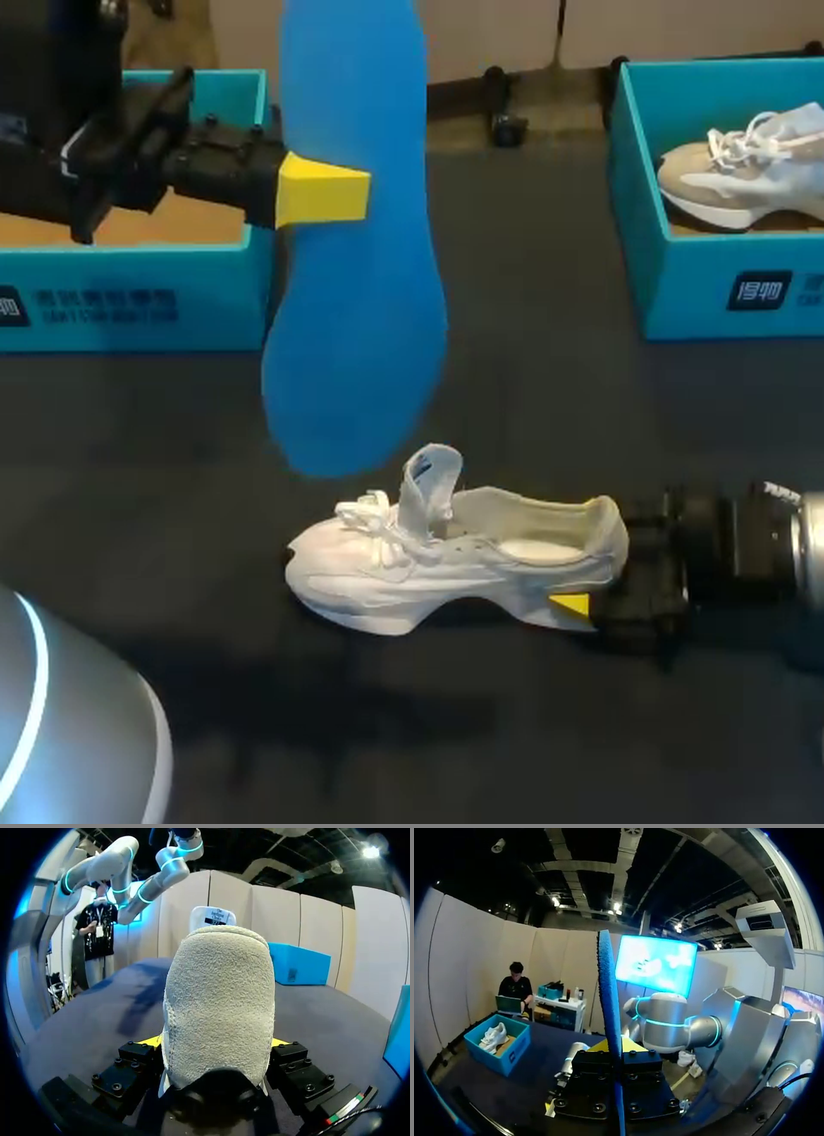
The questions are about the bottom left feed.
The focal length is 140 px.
[INFO] the point at (320, 938) to the shoe @ (217, 995) straight line (feet): 7.3
[INFO] depth to the shoe @ (217, 995) (feet): 0.2
[INFO] the point at (127, 953) behind the point at (208, 912) (depth) (feet): 5.0
